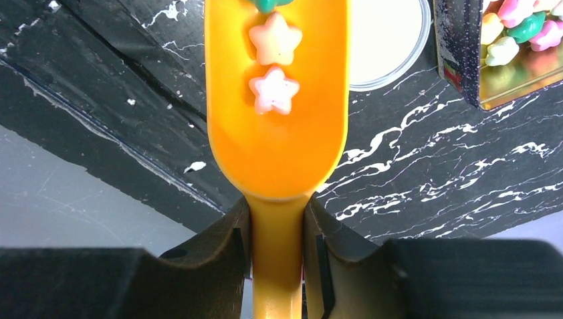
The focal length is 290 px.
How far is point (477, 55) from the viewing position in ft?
0.613

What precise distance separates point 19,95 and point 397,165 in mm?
365

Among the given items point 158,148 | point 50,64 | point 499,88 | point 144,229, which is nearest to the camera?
point 50,64

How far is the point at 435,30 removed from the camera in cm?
22.9

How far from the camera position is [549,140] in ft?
1.158

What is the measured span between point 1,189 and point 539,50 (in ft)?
1.655

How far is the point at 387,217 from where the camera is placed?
42.9 centimetres

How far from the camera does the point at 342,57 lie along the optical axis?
0.120 metres

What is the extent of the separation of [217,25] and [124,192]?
258mm

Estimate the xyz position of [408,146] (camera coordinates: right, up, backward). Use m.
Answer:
(0.143, 0.015, -0.324)

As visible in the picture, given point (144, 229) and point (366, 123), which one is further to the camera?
point (144, 229)

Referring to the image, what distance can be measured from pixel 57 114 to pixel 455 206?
1.651ft

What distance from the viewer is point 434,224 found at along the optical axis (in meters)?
0.469

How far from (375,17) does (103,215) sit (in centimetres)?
34.3

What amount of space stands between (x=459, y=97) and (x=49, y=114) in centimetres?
36.8

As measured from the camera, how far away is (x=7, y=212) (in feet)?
1.008

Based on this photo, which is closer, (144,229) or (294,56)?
(294,56)

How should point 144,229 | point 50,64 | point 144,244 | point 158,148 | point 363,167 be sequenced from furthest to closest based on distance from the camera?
point 144,244 → point 144,229 → point 363,167 → point 158,148 → point 50,64

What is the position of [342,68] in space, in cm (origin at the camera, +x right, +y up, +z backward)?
(2.6, 3.8, -12.2)

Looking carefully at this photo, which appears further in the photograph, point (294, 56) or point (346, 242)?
point (294, 56)

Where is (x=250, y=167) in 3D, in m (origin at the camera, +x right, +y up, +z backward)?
(-0.013, -0.003, -0.124)

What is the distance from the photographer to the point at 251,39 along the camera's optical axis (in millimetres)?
125

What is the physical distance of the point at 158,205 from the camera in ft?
1.093
